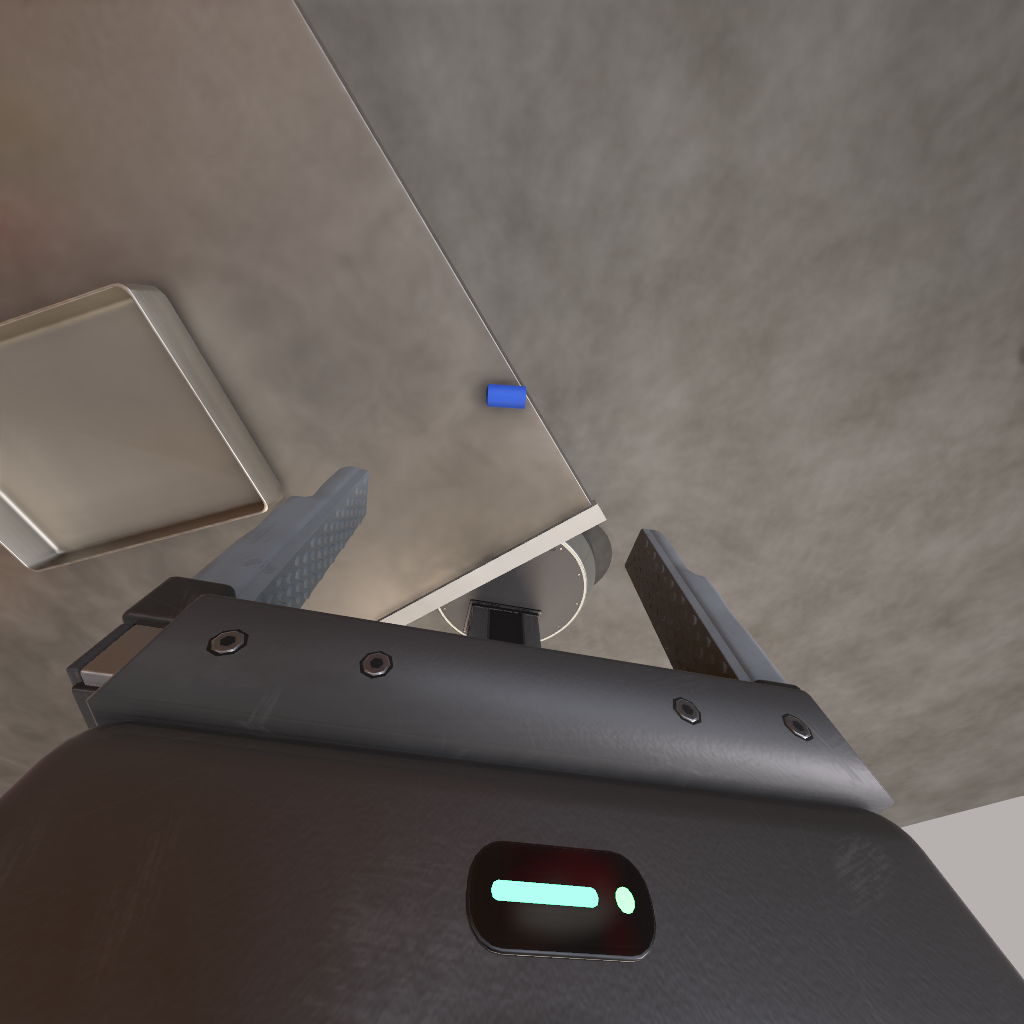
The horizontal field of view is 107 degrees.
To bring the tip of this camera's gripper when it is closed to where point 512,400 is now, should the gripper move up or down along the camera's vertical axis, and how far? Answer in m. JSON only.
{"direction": "up", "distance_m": 0.104}

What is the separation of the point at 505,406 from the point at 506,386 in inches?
0.68

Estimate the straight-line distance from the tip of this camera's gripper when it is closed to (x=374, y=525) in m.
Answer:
0.302

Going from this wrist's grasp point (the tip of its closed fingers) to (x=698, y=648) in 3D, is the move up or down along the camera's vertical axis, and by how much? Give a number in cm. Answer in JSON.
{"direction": "down", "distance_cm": 3.5}

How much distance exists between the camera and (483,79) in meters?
0.817

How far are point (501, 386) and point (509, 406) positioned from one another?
0.019m

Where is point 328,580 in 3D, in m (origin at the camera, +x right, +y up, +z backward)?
(-0.220, -0.082, -0.448)

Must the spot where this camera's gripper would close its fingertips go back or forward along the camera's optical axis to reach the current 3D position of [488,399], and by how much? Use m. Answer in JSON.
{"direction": "forward", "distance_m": 0.182}

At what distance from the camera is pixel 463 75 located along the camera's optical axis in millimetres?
814

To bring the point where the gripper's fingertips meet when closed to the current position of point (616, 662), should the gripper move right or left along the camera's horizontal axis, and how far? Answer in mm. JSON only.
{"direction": "right", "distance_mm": 21}

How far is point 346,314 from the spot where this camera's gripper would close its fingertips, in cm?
27.7

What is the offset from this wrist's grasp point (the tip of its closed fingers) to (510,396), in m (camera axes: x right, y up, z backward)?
(0.001, 0.107, -0.181)

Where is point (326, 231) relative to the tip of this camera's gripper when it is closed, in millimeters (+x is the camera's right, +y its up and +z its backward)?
(-143, 223, -140)

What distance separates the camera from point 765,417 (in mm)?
1176

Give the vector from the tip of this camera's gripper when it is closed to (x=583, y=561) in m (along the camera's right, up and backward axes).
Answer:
(0.217, -0.145, -0.969)

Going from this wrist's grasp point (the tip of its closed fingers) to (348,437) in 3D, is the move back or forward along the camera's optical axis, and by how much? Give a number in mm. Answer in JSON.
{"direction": "forward", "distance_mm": 216}

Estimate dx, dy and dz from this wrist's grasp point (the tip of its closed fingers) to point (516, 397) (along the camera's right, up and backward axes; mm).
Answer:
(6, 106, -182)

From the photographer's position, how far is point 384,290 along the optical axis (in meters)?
0.311

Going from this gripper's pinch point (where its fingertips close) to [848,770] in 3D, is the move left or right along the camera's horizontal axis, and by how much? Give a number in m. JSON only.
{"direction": "right", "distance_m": 0.056}

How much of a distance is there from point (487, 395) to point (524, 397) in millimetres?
33
